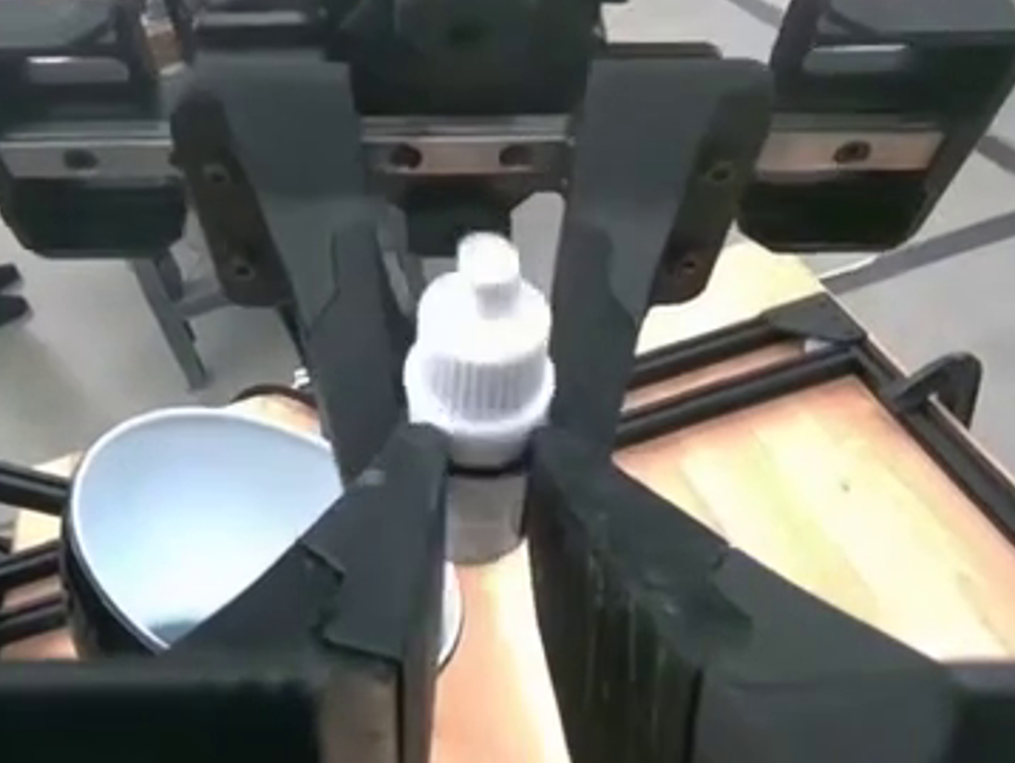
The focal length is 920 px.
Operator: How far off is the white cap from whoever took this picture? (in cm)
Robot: It's 9.9 centimeters away.
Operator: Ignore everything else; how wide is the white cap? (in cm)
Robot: Looks like 1.5 centimeters.
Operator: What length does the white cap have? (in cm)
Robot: That's around 2.6 centimeters.
